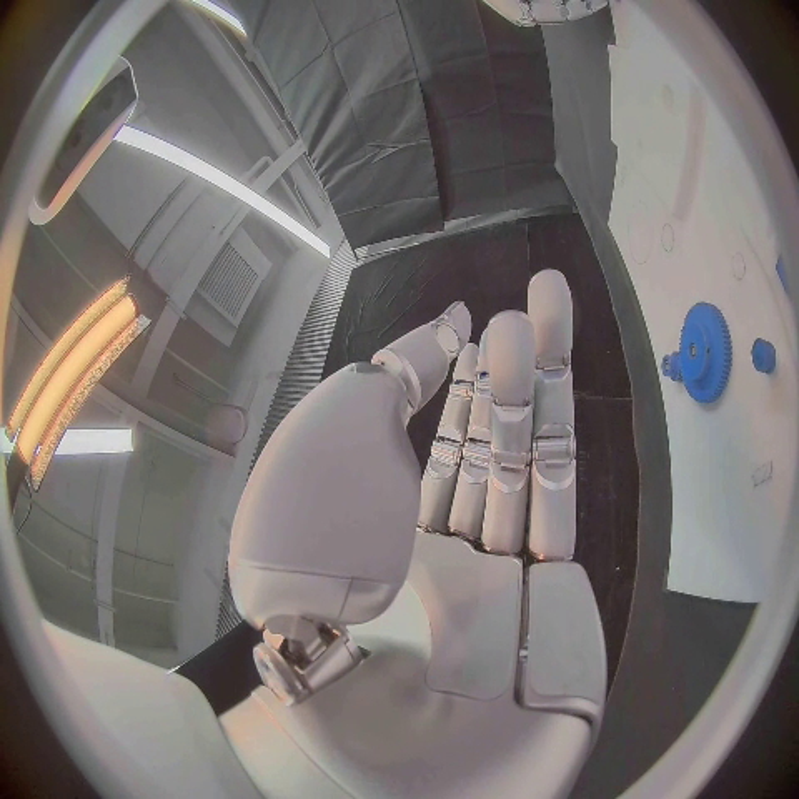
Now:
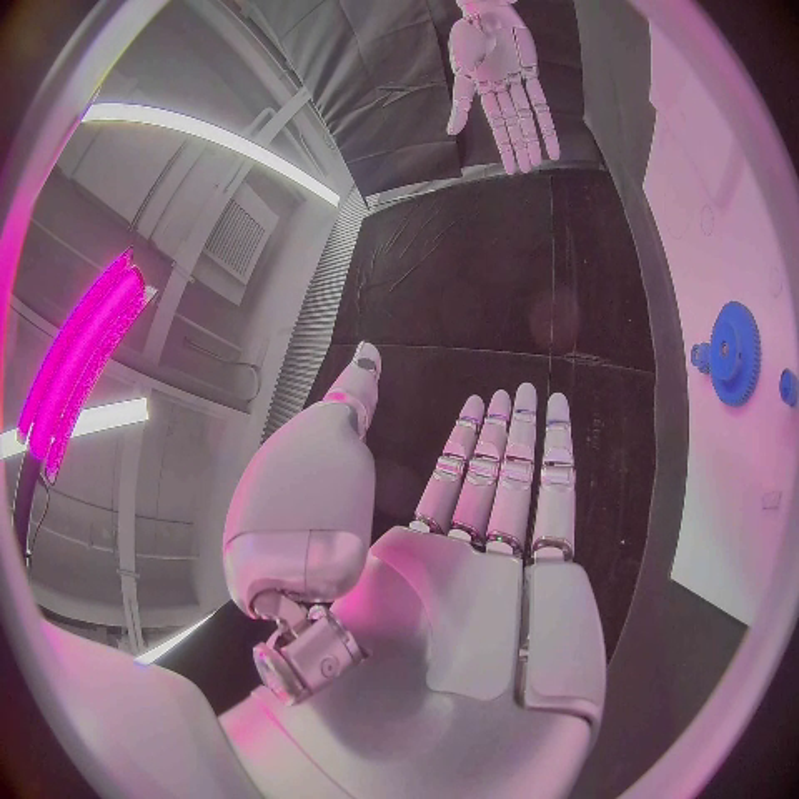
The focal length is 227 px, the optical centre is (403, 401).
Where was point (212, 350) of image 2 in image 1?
[200, 389]
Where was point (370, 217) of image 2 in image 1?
[359, 268]
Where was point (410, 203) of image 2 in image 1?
[396, 256]
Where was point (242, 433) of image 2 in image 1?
[226, 476]
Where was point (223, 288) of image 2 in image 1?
[215, 329]
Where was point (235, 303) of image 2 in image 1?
[225, 345]
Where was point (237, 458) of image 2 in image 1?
[221, 501]
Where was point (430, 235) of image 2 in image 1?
[415, 285]
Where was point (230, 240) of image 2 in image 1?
[224, 282]
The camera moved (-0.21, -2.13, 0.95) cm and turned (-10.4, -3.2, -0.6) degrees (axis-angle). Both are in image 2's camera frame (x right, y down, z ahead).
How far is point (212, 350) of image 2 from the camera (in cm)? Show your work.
Match in image 1: (200, 389)
Lens distortion: too large to triangulate
Depth by eye ~ 116.8 cm
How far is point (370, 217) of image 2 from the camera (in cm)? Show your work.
Match in image 1: (359, 268)
Lens distortion: too large to triangulate
Depth by eye ~ 118.0 cm
